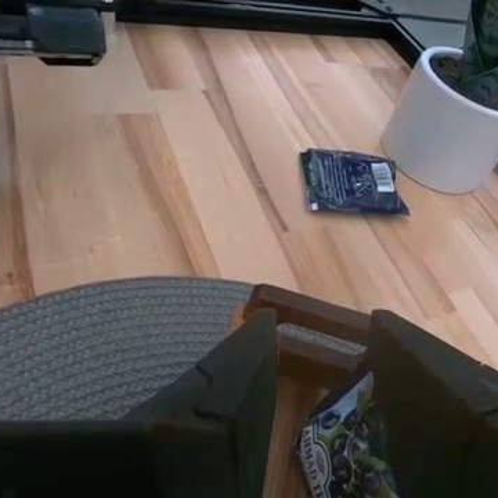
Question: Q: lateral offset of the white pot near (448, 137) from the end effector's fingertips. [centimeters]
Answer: 10.6 centimeters to the right

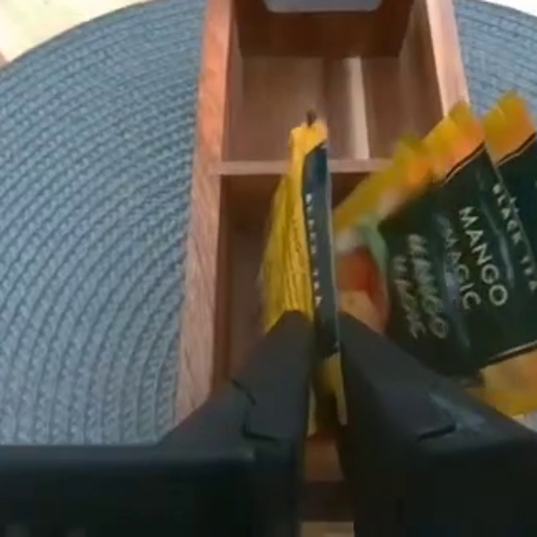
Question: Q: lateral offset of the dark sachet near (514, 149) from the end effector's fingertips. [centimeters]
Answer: 4.0 centimeters to the right

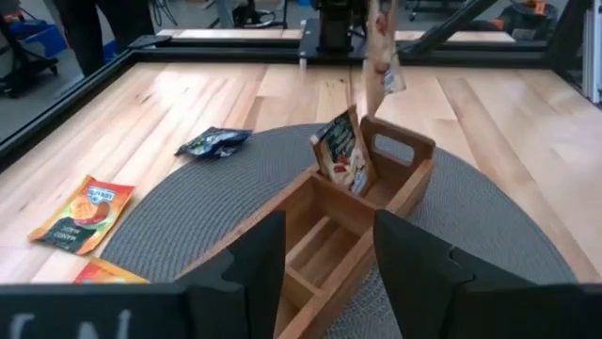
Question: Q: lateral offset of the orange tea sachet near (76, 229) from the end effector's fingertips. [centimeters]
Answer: 21.4 centimeters to the left

